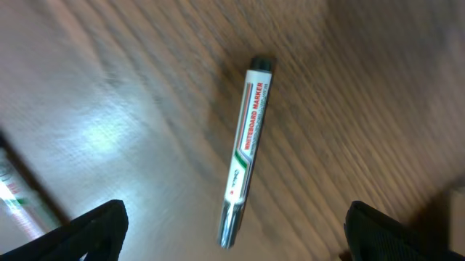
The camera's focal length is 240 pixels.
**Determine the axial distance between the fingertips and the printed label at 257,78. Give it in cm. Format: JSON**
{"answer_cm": 7.2}

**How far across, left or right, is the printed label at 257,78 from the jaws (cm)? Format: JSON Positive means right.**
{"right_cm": 1.5}

